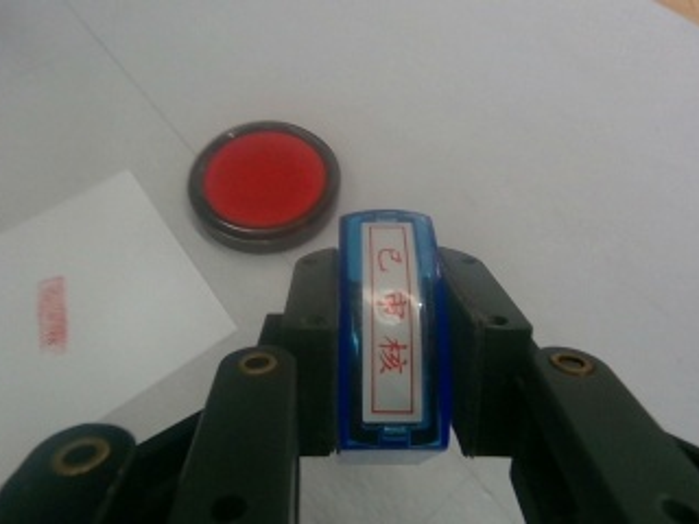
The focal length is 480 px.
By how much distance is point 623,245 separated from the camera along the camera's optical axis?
0.711 ft

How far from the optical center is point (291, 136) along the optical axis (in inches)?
8.98

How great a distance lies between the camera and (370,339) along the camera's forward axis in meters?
0.087

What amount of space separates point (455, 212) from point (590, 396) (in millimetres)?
166

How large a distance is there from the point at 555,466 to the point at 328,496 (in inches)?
4.73

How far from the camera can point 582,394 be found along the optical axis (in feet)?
0.210

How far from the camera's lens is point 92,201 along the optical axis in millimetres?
222

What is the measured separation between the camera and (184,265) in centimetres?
20.7

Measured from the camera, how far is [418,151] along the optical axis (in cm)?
24.1

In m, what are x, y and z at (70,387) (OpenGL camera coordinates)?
(-0.107, -0.048, -0.180)

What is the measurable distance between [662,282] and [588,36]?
169 millimetres

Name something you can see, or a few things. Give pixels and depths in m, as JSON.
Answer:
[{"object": "narrow stamp", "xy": [392, 332], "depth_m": 0.087}]

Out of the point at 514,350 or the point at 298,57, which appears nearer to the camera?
the point at 514,350

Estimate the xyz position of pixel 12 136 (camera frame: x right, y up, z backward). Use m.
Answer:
(-0.174, 0.065, -0.240)

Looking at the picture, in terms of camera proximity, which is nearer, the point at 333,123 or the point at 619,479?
the point at 619,479

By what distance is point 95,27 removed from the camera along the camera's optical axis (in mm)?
284

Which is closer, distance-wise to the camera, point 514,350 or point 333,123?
point 514,350

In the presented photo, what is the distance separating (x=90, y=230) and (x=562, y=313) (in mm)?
211
